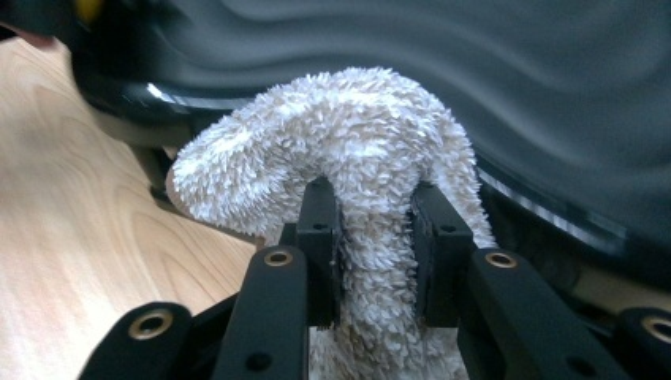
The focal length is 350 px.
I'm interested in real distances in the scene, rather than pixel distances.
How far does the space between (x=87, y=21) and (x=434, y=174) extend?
158 millimetres

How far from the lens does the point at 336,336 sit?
0.089m

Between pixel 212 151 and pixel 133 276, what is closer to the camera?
pixel 212 151

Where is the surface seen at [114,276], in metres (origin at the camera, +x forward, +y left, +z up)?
(0.197, 0.127, -0.050)

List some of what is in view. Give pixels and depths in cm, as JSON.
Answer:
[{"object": "white fluffy cloth", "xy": [356, 143], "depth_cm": 9.4}]

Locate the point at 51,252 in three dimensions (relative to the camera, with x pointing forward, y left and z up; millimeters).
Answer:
(205, 170, -38)

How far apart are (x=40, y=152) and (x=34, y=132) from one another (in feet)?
0.086

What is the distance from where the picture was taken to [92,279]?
0.195m

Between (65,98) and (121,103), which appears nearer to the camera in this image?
(121,103)

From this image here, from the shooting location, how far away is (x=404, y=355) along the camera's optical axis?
3.47 inches

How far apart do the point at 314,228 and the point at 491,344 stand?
0.137 feet

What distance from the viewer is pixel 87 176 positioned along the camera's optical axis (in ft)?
0.787

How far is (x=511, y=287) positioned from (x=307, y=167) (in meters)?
0.062

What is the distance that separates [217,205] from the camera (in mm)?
106

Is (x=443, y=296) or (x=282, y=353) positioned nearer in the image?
(x=282, y=353)

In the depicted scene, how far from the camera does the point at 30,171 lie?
241 millimetres

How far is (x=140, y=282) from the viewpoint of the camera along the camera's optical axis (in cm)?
19.5

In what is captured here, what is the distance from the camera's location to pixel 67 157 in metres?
0.250
